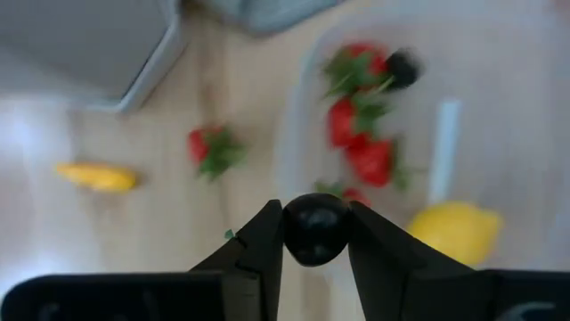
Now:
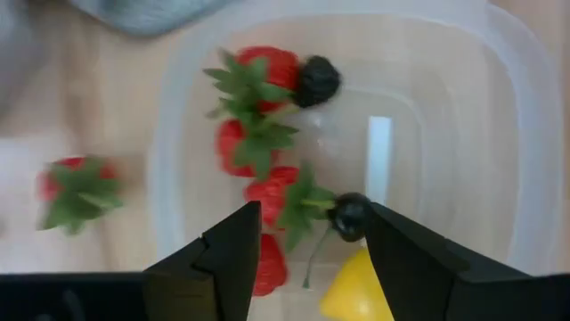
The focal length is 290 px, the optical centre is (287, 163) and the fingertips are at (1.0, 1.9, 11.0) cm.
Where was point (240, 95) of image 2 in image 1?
[348, 80]
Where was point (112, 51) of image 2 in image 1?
[238, 47]
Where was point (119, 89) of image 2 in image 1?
[242, 76]
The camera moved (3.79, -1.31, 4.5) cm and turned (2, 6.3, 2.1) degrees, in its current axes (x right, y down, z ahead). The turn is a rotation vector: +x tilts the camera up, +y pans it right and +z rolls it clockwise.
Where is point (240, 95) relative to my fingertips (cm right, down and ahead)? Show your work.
Match in image 1: (348, 80)
Lens distortion: small
With the camera's turn undone = (348, 80) rotated by (-2, -6.3, -2.1) degrees = (312, 91)
Parallax in x = 312 - 240 = 72 px
Pixels from centre = 312 - 287 = 25 px
Depth = (focal length · move right - pixels from centre · move ahead) / parallax = (290 · 3.79 - 25 · 4.5) / 72 = (1099.1 - 112.5) / 72 = 986.6 / 72 = 13.7 cm
Right of the camera = (x - centre x) · depth / focal length = (240 - 287) · 13.7 / 290 = -2.2 cm
Down from the camera = (y - centre y) · depth / focal length = (95 - 163) · 13.7 / 290 = -3.2 cm
Offset = (right, down, depth) - fingertips = (-2.2, -3.2, 13.7) - (1.0, 1.9, 11.0) = (-3.2, -5.1, 2.7) cm
Would closing now pinch that exact spot? no
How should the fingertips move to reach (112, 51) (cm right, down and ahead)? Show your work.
Match in image 1: (238, 47)
Lens distortion: small
With the camera's turn undone = (238, 47) rotated by (-2, -6.3, -2.1) degrees = (201, 58)
Parallax in x = 201 - 112 = 89 px
Pixels from centre = 201 - 287 = -86 px
Depth = (focal length · move right - pixels from centre · move ahead) / parallax = (290 · 3.79 - (-86) · 4.5) / 89 = (1099.1 - (-387)) / 89 = 1486.1 / 89 = 16.7 cm
Right of the camera ≈ -10.2 cm
Down from the camera ≈ -6.6 cm
Offset = (right, down, depth) - fingertips = (-10.2, -6.6, 16.7) - (1.0, 1.9, 11.0) = (-11.2, -8.5, 5.7) cm
Would closing now pinch that exact spot? no
